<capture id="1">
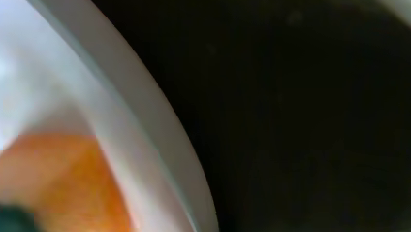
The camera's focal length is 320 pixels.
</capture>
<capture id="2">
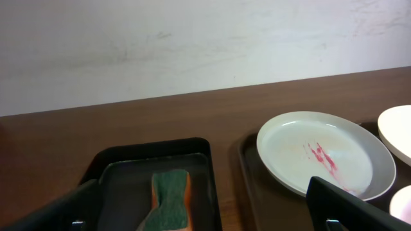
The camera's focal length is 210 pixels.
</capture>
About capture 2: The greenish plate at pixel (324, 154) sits 0.334 m from the camera.
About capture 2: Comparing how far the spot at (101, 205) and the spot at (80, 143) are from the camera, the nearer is the spot at (101, 205).
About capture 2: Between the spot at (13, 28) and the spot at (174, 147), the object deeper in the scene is the spot at (13, 28).
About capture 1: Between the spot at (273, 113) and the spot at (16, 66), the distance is 0.085 m.
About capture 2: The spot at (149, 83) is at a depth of 0.603 m.
